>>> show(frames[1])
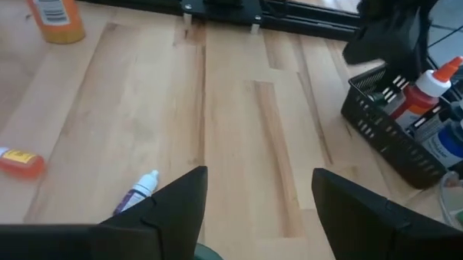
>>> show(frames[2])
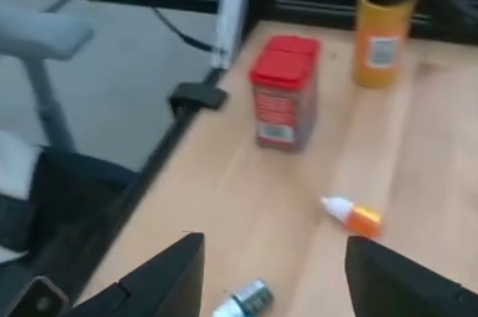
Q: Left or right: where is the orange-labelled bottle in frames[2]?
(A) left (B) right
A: B
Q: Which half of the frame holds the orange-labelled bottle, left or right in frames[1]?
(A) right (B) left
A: B
